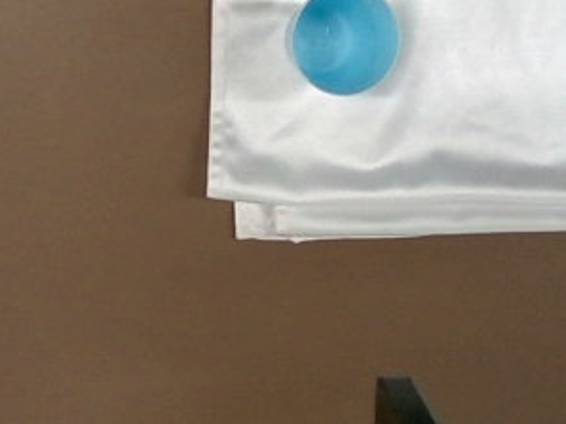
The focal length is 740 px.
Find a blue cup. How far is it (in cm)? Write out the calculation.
Location: (346, 29)
Edges: (307, 77), (384, 1)
Size in pixels = √((384 - 307)² + (77 - 1)²) = 108 px
Real size ≈ 7.3 cm
Distance = focal length × real size / size in pixels = 740 × 7.3 / 108 = 50.0 cm
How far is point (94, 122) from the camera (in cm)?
59.2
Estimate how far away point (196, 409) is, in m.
0.62
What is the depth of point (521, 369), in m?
0.62
